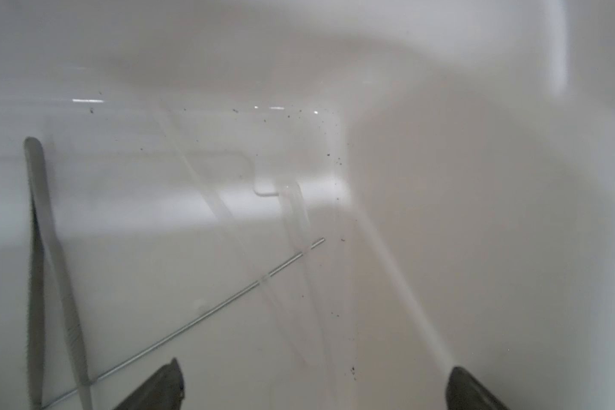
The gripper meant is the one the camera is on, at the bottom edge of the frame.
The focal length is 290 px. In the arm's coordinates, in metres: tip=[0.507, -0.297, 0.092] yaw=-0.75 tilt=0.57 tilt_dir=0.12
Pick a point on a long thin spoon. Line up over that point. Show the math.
Long thin spoon: at (213, 311)
Where the gripper would land: (265, 316)
Offset right in the image ≈ -0.026 m
Offset up in the image ≈ 0.006 m
Image right, in the arm's axes = (cos(yaw), sin(yaw)) = (cos(-0.75), sin(-0.75)) = (0.732, -0.682)
Image up, in the arm's axes = (-sin(yaw), cos(yaw)) = (0.682, 0.732)
Move = offset right · image right + offset up · image up = -0.026 · (0.732, -0.682) + 0.006 · (0.682, 0.732) = (-0.015, 0.022) m
New position = tip + move = (0.507, -0.297) + (-0.015, 0.022) = (0.492, -0.275) m
Length of the move = √((-0.015)² + 0.022²) = 0.027 m
Lined up before the move (within 0.02 m)? 0.027 ≥ 0.02, so no
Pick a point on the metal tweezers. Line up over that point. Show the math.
Metal tweezers: at (36, 282)
Where the gripper would land: (265, 316)
Offset right in the image ≈ -0.093 m
Offset up in the image ≈ 0.027 m
Image right, in the arm's axes = (cos(yaw), sin(yaw)) = (cos(-0.75), sin(-0.75)) = (0.732, -0.682)
Image up, in the arm's axes = (-sin(yaw), cos(yaw)) = (0.682, 0.732)
Move = offset right · image right + offset up · image up = -0.093 · (0.732, -0.682) + 0.027 · (0.682, 0.732) = (-0.050, 0.083) m
New position = tip + move = (0.507, -0.297) + (-0.050, 0.083) = (0.457, -0.214) m
Length of the move = √((-0.050)² + 0.083²) = 0.097 m
Lined up before the move (within 0.02 m)? 0.097 ≥ 0.02, so no
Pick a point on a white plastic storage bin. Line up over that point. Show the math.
White plastic storage bin: at (498, 237)
Where the gripper would land: (265, 316)
Offset right in the image ≈ 0.049 m
Offset up in the image ≈ 0.046 m
Image right, in the arm's axes = (cos(yaw), sin(yaw)) = (cos(-0.75), sin(-0.75)) = (0.732, -0.682)
Image up, in the arm's axes = (-sin(yaw), cos(yaw)) = (0.682, 0.732)
Move = offset right · image right + offset up · image up = 0.049 · (0.732, -0.682) + 0.046 · (0.682, 0.732) = (0.067, 0.000) m
New position = tip + move = (0.507, -0.297) + (0.067, 0.000) = (0.574, -0.297) m
Length of the move = √(0.067² + 0.000²) = 0.067 m
Lined up before the move (within 0.02 m)? 0.067 ≥ 0.02, so no
